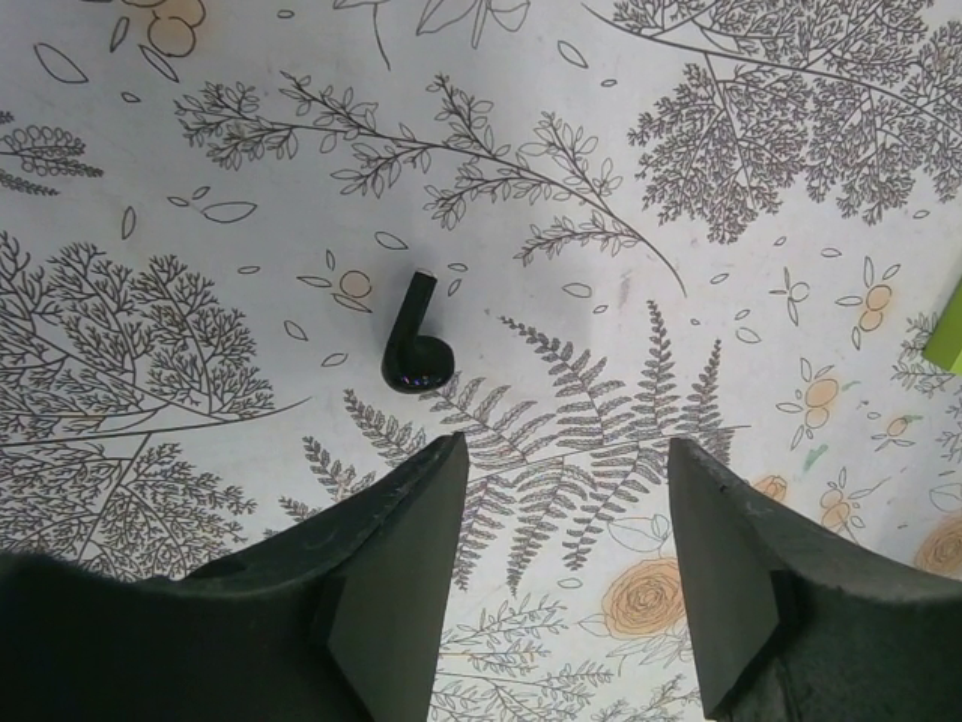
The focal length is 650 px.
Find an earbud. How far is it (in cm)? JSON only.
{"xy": [418, 361], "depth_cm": 17.1}
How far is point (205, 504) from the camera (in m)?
0.17
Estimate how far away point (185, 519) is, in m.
0.18
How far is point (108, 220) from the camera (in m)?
0.14
